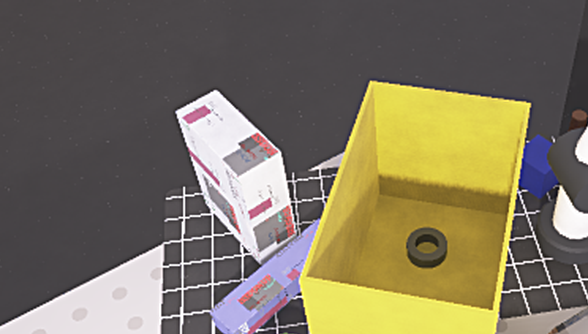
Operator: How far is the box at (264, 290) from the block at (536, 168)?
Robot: 0.410 metres
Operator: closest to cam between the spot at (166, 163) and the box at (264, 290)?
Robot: the box at (264, 290)
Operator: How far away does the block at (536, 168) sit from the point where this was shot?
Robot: 1.043 metres
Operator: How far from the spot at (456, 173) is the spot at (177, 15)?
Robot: 1.741 metres
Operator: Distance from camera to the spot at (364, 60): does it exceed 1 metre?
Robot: yes
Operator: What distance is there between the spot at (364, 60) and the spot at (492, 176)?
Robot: 1.370 metres
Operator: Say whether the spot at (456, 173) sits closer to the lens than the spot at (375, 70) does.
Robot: yes
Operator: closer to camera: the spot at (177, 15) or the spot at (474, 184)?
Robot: the spot at (474, 184)
